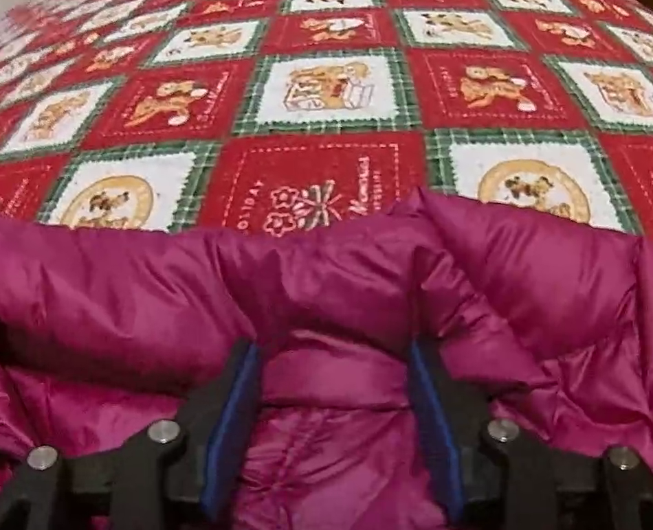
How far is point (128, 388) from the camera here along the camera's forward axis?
114mm

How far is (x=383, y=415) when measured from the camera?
10.0cm

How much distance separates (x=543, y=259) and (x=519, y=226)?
0.039 feet

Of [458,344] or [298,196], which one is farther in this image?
[298,196]

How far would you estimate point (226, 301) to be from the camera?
0.113 metres

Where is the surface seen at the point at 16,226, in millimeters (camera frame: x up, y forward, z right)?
(13, 125, -115)

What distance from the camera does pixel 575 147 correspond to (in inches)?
6.94

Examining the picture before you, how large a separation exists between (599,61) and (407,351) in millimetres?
271

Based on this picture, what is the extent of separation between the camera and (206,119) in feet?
0.697

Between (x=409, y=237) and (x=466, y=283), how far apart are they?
2.1cm

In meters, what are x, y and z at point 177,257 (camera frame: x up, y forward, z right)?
(0.002, 0.115, -0.042)

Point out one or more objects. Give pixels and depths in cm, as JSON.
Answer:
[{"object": "magenta puffer jacket", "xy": [549, 299], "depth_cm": 10.4}, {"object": "red patchwork bedspread", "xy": [343, 162], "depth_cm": 18.2}]

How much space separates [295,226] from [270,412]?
0.256 ft

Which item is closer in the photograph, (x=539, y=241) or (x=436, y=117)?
(x=539, y=241)

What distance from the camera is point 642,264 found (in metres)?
0.104

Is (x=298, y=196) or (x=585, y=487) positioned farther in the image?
(x=298, y=196)

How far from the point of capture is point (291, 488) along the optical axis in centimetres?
8.7

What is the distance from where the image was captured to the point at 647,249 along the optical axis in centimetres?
10.6
